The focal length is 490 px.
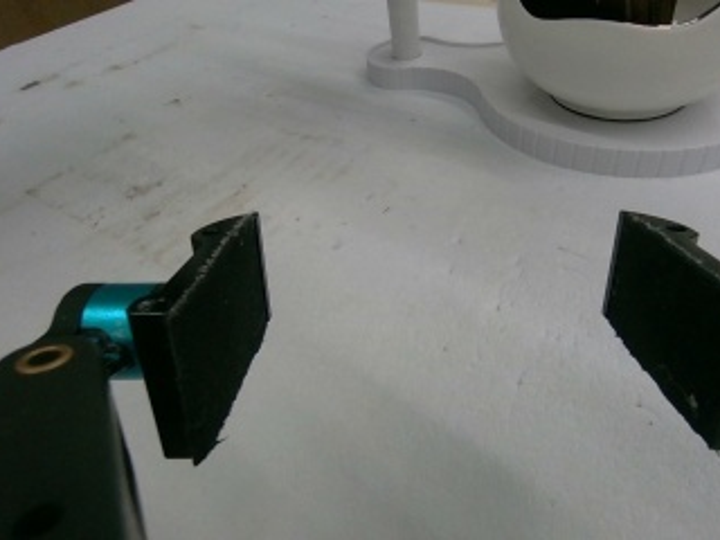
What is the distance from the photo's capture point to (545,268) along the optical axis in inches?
7.77

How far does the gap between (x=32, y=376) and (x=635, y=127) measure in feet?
0.862

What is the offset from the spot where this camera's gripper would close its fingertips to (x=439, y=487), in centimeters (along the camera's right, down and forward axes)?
(0.6, 5.6, 3.2)

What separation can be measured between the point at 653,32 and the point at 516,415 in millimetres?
162

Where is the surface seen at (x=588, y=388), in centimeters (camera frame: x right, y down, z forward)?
(7.6, 3.9, 15.7)

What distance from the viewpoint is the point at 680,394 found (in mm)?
86

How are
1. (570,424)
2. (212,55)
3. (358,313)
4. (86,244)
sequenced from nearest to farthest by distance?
(570,424)
(358,313)
(86,244)
(212,55)

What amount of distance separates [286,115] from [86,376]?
28.5 cm

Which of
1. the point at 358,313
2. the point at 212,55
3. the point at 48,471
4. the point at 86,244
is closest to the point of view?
the point at 48,471

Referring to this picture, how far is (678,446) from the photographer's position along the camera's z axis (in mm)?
139

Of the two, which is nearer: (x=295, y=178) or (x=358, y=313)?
(x=358, y=313)

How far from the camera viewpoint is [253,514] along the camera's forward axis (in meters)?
0.147

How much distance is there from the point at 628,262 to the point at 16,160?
377 mm

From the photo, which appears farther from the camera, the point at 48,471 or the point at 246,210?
the point at 246,210

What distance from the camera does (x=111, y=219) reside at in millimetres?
271

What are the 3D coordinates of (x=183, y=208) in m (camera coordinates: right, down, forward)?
(-0.094, -0.033, 0.268)

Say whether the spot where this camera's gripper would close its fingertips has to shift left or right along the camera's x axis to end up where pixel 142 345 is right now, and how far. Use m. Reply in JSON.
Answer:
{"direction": "left", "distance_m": 0.050}

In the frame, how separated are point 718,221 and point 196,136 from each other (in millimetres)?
297

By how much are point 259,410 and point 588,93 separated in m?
0.203

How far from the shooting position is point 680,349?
85 millimetres

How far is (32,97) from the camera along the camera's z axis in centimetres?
41.8

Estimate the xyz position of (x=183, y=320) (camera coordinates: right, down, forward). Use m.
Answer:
(-0.027, 0.008, 0.079)

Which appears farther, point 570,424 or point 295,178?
point 295,178

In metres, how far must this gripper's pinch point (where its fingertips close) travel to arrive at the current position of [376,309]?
0.086

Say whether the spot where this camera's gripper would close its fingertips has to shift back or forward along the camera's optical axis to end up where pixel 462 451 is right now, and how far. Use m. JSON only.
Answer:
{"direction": "forward", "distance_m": 0.038}

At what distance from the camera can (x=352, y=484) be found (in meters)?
0.148

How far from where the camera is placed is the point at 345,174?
0.881 ft
